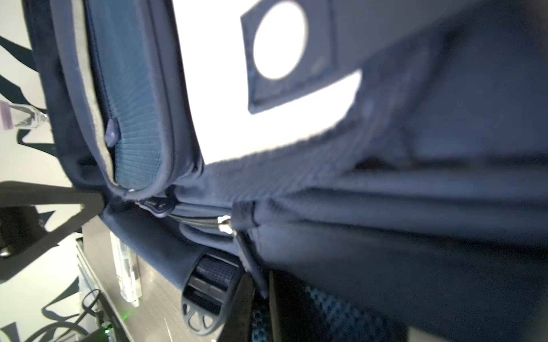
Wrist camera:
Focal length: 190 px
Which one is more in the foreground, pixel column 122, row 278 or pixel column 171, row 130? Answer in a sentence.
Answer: In this photo, of pixel column 122, row 278 and pixel column 171, row 130, the one closer to the camera is pixel column 171, row 130.
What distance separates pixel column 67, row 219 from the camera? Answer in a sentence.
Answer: Pixel column 67, row 219 appears at a camera distance of 16.6 cm.
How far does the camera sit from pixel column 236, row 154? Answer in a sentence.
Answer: The distance between the lens and pixel column 236, row 154 is 7.2 cm.
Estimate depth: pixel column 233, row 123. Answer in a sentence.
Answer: Pixel column 233, row 123 is at a depth of 7.0 cm.
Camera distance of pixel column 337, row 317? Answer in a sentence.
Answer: Looking through the camera, pixel column 337, row 317 is about 6.8 cm away.
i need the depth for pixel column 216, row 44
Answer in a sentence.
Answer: In this image, the depth of pixel column 216, row 44 is roughly 6.4 cm.
